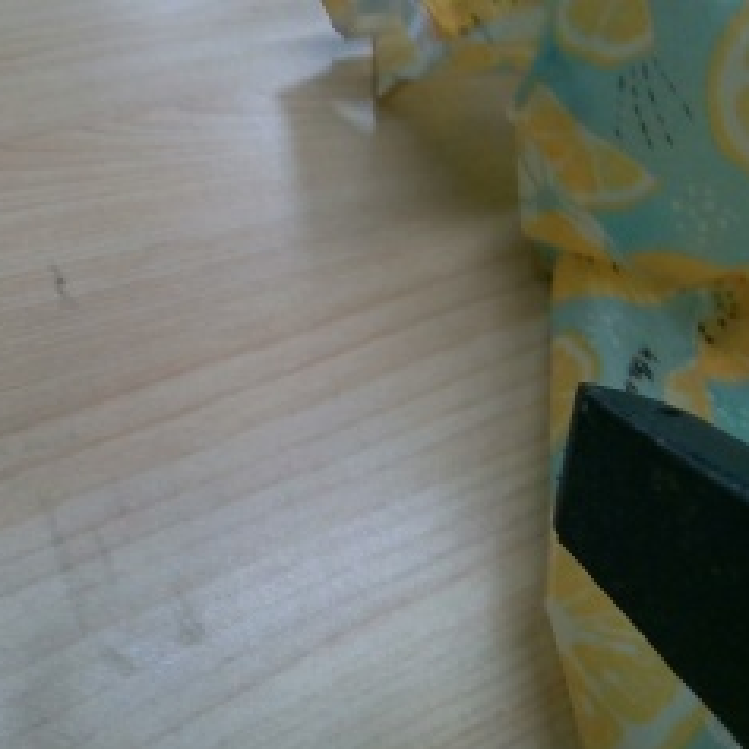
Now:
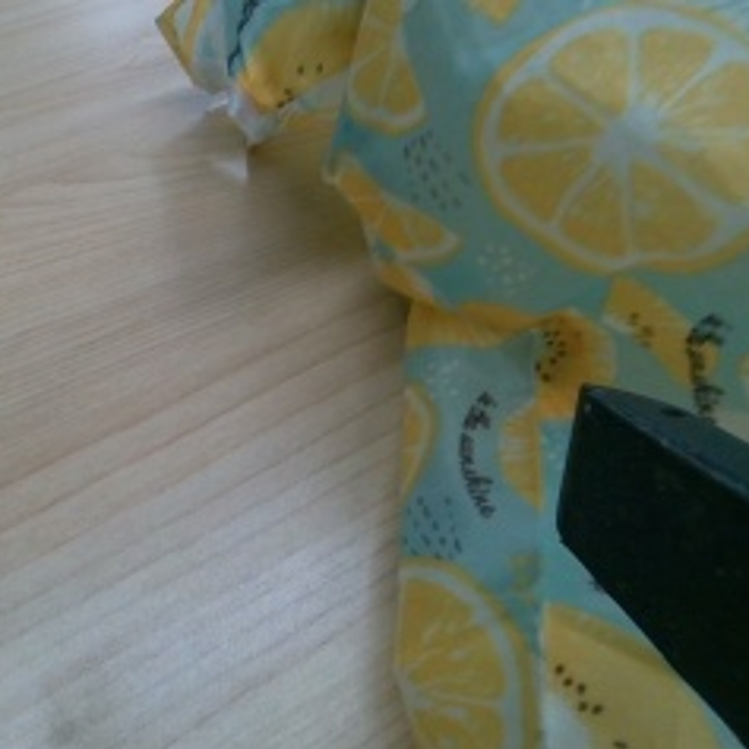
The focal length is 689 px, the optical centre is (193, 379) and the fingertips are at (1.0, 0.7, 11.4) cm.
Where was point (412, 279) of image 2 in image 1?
[581, 227]
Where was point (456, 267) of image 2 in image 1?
[643, 211]
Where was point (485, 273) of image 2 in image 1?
[677, 219]
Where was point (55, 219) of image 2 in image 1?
[182, 144]
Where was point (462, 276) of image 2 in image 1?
[648, 222]
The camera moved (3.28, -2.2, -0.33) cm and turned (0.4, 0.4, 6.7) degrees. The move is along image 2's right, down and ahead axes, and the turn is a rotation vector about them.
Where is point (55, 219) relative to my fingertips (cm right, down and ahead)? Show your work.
Same point in image 1: (182, 144)
Lens distortion: small
Corrected for the turn = (182, 144) rotated by (-0.4, -0.4, -6.7) degrees = (150, 152)
Shift in x = 150 - 55 = 95 px
Pixels from centre = 150 - 193 = -43 px
Depth = (focal length · move right - pixels from centre · move ahead) / shift = (689 · 3.28 - (-43) · (-0.33)) / 95 = (2259.92 - 14.19) / 95 = 2245.73 / 95 = 23.6 cm
Right of the camera = (x - centre x) · depth / focal length = (55 - 193) · 23.6 / 689 = -4.7 cm
Down from the camera = (y - centre y) · depth / focal length = (219 - 379) · 23.6 / 689 = -5.5 cm
From the fingertips = (right, down, depth) - fingertips = (-4.7, -5.5, 23.6) - (1.0, 0.7, 11.4) = (-5.7, -6.2, 12.2) cm
Between the fingers? no
